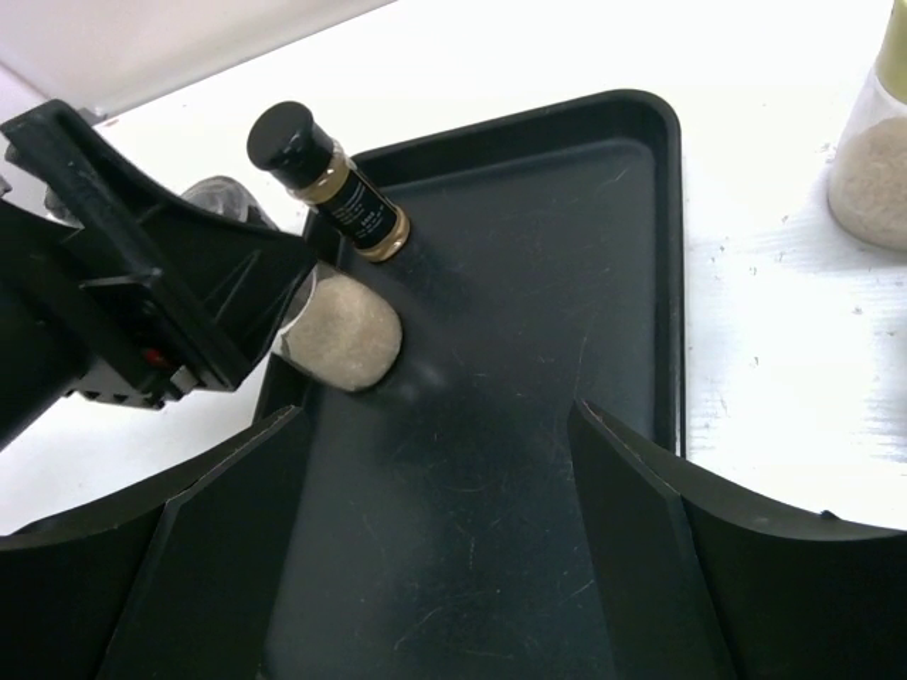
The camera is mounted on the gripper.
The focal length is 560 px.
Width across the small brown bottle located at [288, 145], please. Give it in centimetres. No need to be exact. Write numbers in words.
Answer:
Four centimetres.
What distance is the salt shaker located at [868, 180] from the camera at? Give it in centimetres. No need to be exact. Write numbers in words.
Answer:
Twenty-two centimetres.
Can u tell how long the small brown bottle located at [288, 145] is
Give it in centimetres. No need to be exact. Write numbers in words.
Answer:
Eleven centimetres.
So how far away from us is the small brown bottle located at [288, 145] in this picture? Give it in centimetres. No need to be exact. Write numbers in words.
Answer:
Twenty-eight centimetres.
